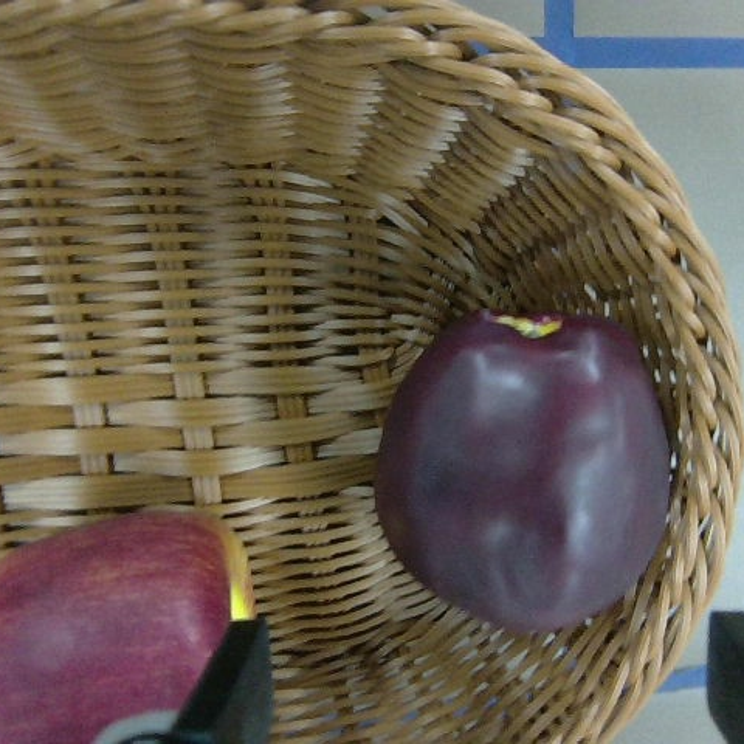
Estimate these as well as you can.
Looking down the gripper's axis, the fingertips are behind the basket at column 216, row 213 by seven centimetres.
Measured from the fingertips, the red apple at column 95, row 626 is ten centimetres away.
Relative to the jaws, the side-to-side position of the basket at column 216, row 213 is eight centimetres to the left.
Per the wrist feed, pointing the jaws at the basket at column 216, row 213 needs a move up.
